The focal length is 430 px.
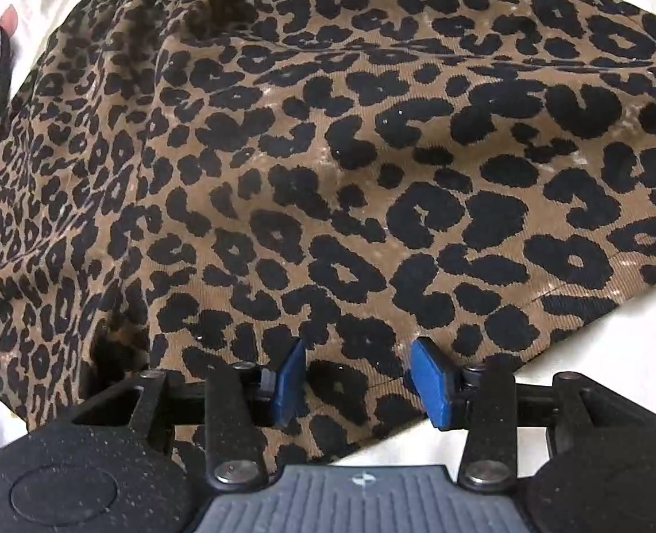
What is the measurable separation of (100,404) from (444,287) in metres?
0.128

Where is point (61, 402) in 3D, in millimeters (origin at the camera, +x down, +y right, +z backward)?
(79, -157, -204)

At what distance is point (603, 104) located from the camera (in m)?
0.142

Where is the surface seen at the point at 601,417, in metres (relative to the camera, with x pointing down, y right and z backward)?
(0.032, 0.055, -0.070)

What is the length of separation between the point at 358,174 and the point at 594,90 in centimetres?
11.1

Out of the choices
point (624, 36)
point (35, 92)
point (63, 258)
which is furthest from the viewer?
point (35, 92)

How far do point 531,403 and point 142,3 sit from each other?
1.281ft

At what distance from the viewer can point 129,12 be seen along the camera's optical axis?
28.2cm

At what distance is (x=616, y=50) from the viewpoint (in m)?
0.156

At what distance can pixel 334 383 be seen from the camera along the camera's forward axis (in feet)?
0.537

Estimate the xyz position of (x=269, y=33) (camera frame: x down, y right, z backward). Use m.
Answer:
(-0.157, -0.043, -0.256)

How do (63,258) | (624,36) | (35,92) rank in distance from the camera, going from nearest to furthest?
1. (624,36)
2. (63,258)
3. (35,92)

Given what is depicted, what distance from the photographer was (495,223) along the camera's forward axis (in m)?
0.162

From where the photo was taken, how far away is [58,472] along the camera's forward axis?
52 mm

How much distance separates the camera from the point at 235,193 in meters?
0.196

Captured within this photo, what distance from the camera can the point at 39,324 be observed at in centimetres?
24.2

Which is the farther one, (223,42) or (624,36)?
(223,42)

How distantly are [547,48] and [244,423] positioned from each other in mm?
213

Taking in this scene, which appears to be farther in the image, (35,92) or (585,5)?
(35,92)

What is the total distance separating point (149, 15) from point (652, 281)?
390 millimetres

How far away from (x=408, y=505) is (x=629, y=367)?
131mm

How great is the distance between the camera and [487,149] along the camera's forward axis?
16.4 cm

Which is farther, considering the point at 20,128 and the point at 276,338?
the point at 20,128
